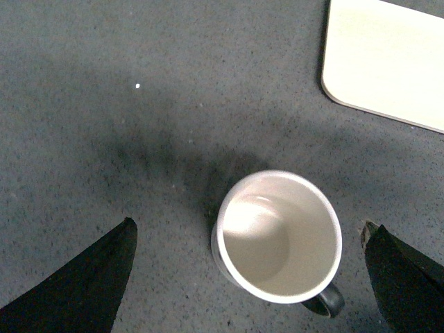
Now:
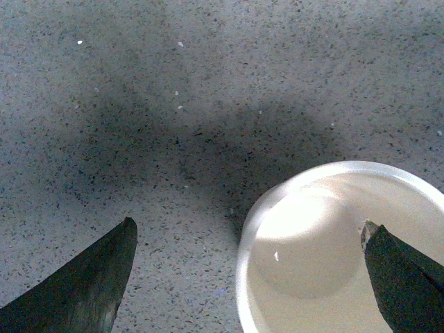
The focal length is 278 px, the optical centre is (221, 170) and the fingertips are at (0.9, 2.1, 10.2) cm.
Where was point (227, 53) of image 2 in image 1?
[228, 118]
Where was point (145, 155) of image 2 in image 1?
[161, 163]
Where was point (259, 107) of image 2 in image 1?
[240, 153]
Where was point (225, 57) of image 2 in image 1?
[226, 119]
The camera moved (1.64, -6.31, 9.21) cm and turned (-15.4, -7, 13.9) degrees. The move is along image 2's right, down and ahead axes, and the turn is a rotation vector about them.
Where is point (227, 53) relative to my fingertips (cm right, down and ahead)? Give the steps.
Same point in image 1: (228, 118)
Lens distortion: small
With the camera's turn undone = (228, 118) rotated by (15.4, 7, -13.9) degrees = (241, 30)
Parallax in y = 30 - 53 = -23 px
Pixels from centre = 30 - 170 = -140 px
Depth = (focal length * move down - pixels from centre * move ahead) / parallax = (278 * (-6.31) - (-140) * 9.21) / (-23) = (-1754.18 - (-1289.4)) / (-23) = -464.78 / (-23) = 20.2 cm
Right of the camera = (x - centre x) * depth / focal length = (227 - 221) * 20.2 / 278 = 0.4 cm
Down from the camera = (y - centre y) * depth / focal length = (53 - 170) * 20.2 / 278 = -8.5 cm
From the fingertips = (right, down, depth) - fingertips = (0.4, -8.5, 20.2) - (0.9, 2.1, 10.2) = (-0.5, -10.6, 10.0) cm
Would the fingertips close on that exact spot? no
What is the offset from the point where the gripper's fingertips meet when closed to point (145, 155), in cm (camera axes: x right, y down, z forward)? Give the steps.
Same point in image 1: (161, 163)
Lens distortion: small
With the camera's turn undone = (161, 163) rotated by (15.4, 7, -13.9) degrees = (185, 99)
Parallax in y = 99 - 155 = -56 px
Pixels from centre = 99 - 170 = -71 px
Depth = (focal length * move down - pixels from centre * move ahead) / parallax = (278 * (-6.31) - (-71) * 9.21) / (-56) = (-1754.18 - (-653.91)) / (-56) = -1100.27 / (-56) = 19.6 cm
Right of the camera = (x - centre x) * depth / focal length = (145 - 221) * 19.6 / 278 = -5.4 cm
Down from the camera = (y - centre y) * depth / focal length = (155 - 170) * 19.6 / 278 = -1.1 cm
From the fingertips = (right, down, depth) - fingertips = (-5.4, -1.1, 19.6) - (0.9, 2.1, 10.2) = (-6.3, -3.2, 9.4) cm
Would the fingertips close on that exact spot? no
